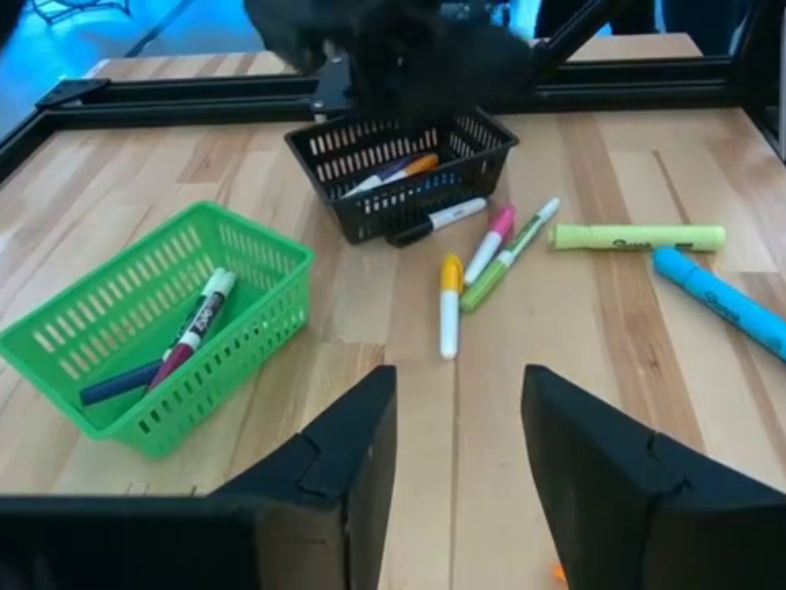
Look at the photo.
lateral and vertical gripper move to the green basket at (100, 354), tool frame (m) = 0.212 left and 0.093 down
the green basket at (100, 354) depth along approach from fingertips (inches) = 8.2
